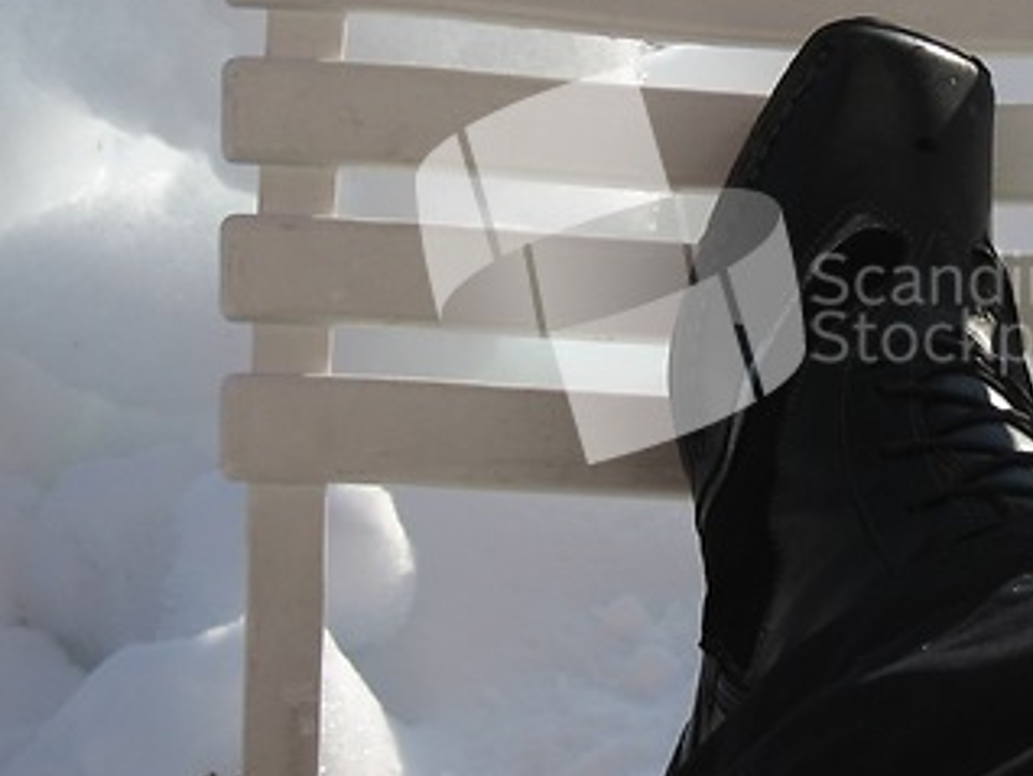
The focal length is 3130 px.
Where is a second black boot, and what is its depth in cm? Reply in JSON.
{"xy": [868, 365], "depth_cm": 110.9}
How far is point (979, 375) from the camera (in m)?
1.106
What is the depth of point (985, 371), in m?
1.108
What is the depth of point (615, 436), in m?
1.130
